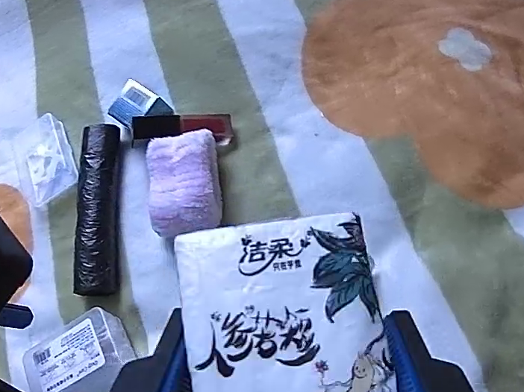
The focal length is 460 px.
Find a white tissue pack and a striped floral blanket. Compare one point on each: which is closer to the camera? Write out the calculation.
White tissue pack: at (293, 379), depth ~ 9.5 cm
Striped floral blanket: at (446, 33), depth ~ 36.7 cm
Depths: 9.5 < 36.7
Answer: white tissue pack
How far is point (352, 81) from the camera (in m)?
0.38
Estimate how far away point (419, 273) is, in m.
0.30
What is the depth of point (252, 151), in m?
0.37
